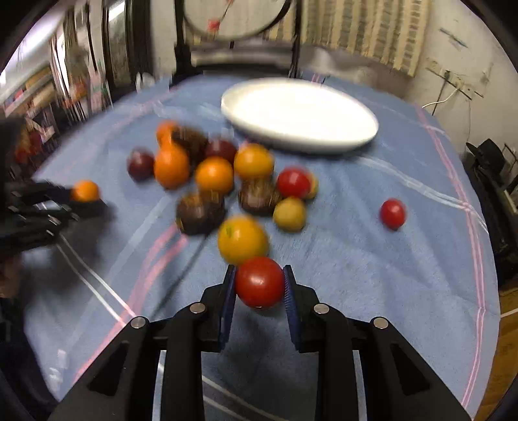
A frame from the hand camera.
> How wide does the yellow-green fruit @ (290, 211) measure? No need to be exact.
Approximately 3 cm.
> From where this photo was taken, how far away is the white plate @ (304, 116)? No need to be exact.
It's 30 cm away.
> What's the as-the-crow-flies distance from the yellow-green fruit @ (290, 211) to the white plate @ (304, 116)? No need to be exact.
The distance is about 23 cm.
